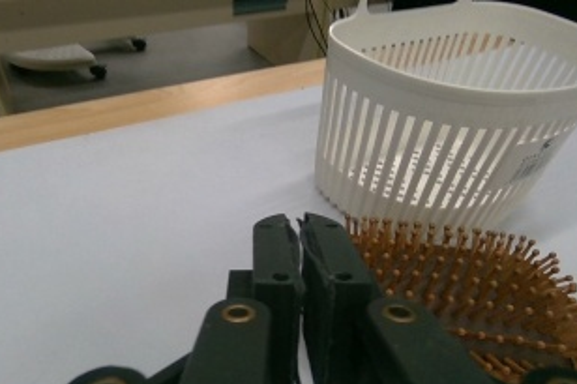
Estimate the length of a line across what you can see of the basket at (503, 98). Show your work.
Actual size ≈ 12.9 cm
Edge pixels: (323, 99), (576, 123)
Size in the image = sqrt((576 - 323)^2 + (123 - 99)^2) = 254 px
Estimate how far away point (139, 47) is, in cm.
199.0
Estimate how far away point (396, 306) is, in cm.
6.3
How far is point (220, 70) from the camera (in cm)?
187.4
